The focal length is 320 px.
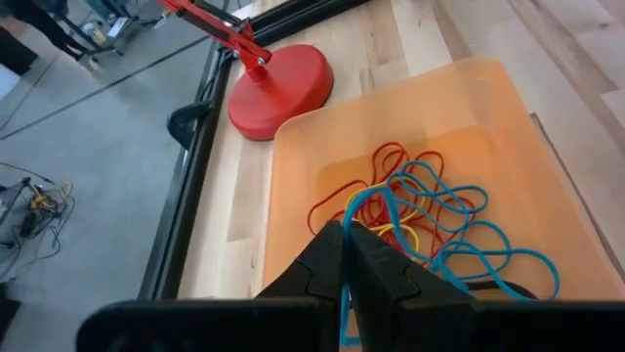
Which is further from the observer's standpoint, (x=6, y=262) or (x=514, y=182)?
(x=6, y=262)

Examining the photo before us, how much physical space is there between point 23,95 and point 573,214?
19.629ft

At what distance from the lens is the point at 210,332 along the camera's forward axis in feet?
0.116

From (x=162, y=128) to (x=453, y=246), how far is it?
8.121ft

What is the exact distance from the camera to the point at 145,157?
222.4 centimetres

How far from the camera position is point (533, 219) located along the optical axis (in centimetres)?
22.1

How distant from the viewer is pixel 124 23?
3536mm

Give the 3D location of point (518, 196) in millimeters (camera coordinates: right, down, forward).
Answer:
(151, 13, 233)

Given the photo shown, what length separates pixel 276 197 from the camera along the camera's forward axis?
27.1cm

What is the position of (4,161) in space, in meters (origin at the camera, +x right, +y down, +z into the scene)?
(-3.306, -0.184, 3.331)

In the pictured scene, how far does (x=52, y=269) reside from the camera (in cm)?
201.0

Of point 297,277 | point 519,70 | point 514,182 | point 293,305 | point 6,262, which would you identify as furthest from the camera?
point 6,262

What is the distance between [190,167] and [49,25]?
173.75 inches

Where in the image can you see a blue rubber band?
[354, 203]

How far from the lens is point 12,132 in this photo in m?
3.729

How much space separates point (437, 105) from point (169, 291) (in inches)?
12.24

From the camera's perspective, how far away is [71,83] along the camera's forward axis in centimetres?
379.0

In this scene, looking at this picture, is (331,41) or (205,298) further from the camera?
(331,41)
